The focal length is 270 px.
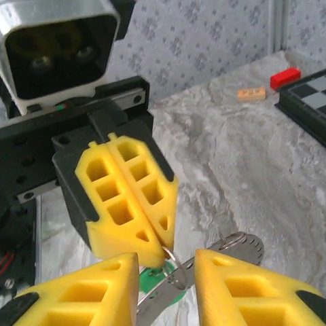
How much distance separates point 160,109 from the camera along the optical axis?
675 millimetres

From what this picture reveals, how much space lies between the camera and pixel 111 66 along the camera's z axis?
665 mm

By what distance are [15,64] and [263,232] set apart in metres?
0.37

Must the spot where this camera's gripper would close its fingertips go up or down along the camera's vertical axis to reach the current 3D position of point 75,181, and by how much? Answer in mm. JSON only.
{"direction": "up", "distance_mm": 27}

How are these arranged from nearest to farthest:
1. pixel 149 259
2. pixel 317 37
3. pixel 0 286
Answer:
1. pixel 149 259
2. pixel 0 286
3. pixel 317 37

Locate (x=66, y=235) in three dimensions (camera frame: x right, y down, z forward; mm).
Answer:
(-170, 128, 468)

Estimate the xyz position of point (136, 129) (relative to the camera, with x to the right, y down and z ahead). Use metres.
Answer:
(-0.014, -0.018, 0.143)

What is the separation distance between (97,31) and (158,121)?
0.54 metres

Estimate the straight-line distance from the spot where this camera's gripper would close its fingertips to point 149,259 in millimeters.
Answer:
31

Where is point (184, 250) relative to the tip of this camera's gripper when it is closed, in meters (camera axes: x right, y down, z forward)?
(0.031, 0.094, 0.300)

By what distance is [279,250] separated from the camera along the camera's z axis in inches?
14.12

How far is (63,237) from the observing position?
46.7 cm

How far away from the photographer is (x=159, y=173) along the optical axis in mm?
136

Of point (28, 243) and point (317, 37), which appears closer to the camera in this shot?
point (28, 243)

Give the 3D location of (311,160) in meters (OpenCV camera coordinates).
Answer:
(0.253, -0.004, 0.448)

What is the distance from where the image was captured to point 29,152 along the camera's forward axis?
13.6 centimetres

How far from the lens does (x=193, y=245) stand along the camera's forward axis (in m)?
0.40

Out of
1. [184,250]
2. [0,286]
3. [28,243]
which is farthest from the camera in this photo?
[28,243]

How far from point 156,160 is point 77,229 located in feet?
0.19

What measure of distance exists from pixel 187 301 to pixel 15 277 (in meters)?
0.28

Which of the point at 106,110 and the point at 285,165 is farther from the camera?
the point at 285,165

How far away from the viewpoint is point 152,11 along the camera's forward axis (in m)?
0.62

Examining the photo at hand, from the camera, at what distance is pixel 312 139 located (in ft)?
1.57

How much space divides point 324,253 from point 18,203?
361 millimetres

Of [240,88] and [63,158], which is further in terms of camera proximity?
[240,88]

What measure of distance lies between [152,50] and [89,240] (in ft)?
2.09

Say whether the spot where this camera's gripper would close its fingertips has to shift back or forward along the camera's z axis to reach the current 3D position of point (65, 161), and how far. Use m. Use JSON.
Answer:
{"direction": "forward", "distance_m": 0.031}
